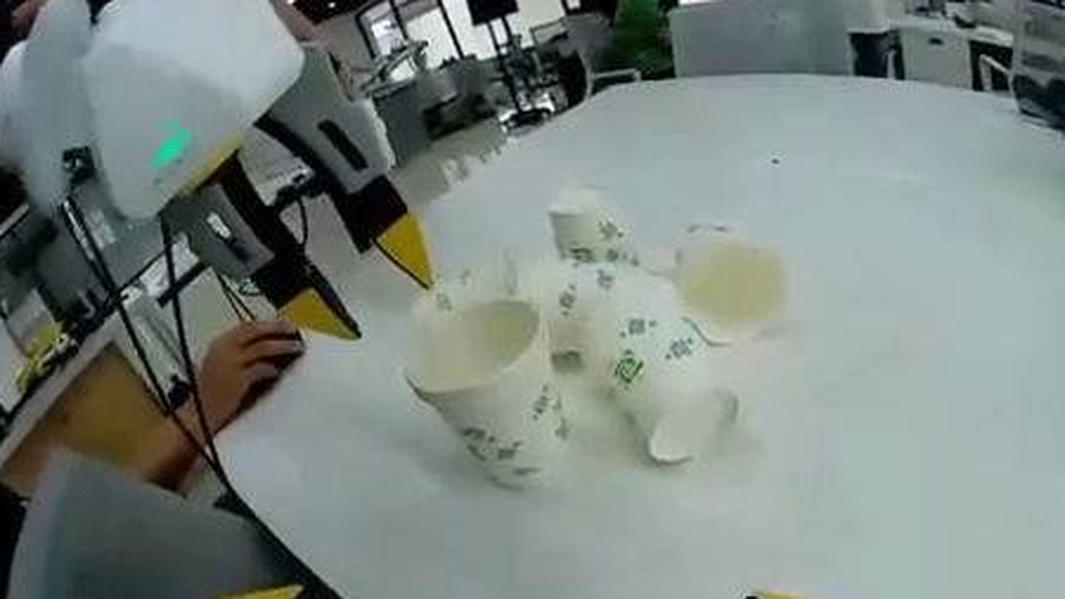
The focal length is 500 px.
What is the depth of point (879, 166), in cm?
44.3
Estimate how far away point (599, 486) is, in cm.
26.4
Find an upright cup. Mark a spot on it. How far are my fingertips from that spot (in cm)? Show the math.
Where the fingertips would meet: at (564, 558), depth ≈ 12.8 cm
Upright cup: at (491, 387), depth ≈ 22.0 cm
Forward = object depth - fingertip depth = 22.0 - 12.8 = 9.2 cm
Right of the fingertips ≈ -2.5 cm
Down from the fingertips ≈ -4.1 cm
Total distance = √(forward² + right² + down²) = √(9.2² + (-2.5)² + (-4.1)²) = 10.4 cm
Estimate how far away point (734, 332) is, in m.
0.32
